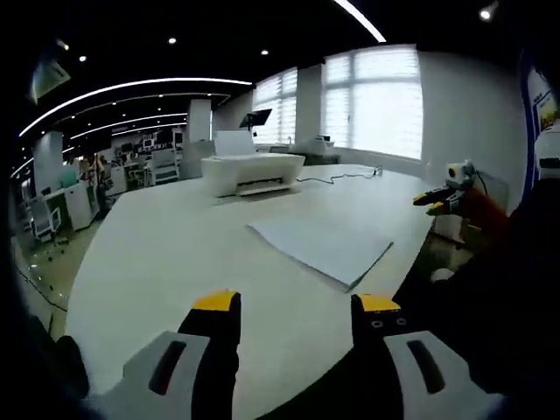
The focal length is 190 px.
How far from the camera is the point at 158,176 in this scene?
93.08 inches

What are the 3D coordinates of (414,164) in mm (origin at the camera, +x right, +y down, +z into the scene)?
(1617, -597, 2025)

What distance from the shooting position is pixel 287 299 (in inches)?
9.30

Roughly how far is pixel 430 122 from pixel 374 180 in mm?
1644

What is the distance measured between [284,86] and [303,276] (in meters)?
4.210

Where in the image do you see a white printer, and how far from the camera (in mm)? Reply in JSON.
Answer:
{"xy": [251, 172], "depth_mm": 730}

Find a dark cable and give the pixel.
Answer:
[332, 178]

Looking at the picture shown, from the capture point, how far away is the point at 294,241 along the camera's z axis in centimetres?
38.9

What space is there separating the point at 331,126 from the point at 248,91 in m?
3.105

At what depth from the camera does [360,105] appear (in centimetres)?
238.8

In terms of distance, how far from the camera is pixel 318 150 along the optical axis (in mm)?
2636

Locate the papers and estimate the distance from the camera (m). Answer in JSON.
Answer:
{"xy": [322, 245], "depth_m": 0.377}

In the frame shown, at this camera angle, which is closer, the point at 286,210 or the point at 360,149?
the point at 286,210

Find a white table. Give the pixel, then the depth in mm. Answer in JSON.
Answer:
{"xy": [175, 262], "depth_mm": 286}

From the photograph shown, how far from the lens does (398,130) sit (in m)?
2.075

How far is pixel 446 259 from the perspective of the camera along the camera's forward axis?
1.323m

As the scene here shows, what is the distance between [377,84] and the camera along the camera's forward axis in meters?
2.061

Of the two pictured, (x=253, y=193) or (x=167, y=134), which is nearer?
(x=253, y=193)

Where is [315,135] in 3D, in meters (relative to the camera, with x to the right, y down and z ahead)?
(0.405, -1.336, 3.112)

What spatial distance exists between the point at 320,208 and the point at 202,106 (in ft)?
19.228

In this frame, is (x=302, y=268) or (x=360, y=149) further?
(x=360, y=149)
